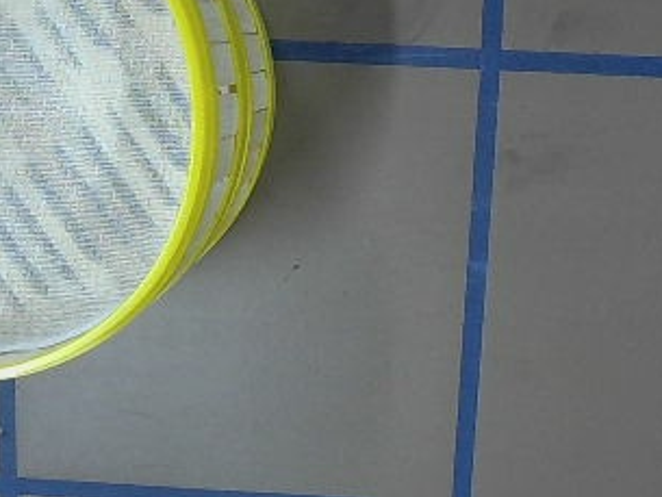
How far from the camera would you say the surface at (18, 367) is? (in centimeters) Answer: I'd estimate 41.6 centimeters.
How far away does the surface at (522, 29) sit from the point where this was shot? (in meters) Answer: Roughly 0.479 meters from the viewpoint.
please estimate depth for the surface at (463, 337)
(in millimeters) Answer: That's 513 millimeters.
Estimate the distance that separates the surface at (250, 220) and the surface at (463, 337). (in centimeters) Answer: Just about 12.3 centimeters.
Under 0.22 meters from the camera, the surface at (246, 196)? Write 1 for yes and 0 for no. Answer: 0
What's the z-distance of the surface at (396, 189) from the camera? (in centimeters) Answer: The surface at (396, 189) sits about 50.2 centimeters away.
